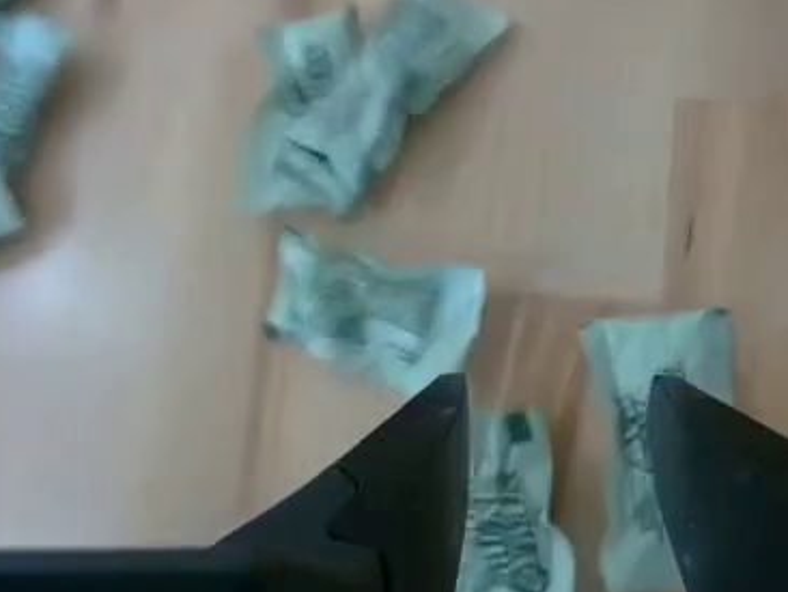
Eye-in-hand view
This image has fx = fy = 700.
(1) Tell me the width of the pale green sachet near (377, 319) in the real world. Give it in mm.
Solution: The width of the pale green sachet near (377, 319) is 26 mm.
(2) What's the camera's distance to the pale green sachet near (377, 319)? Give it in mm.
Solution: Relative to the camera, the pale green sachet near (377, 319) sits at a depth of 167 mm.
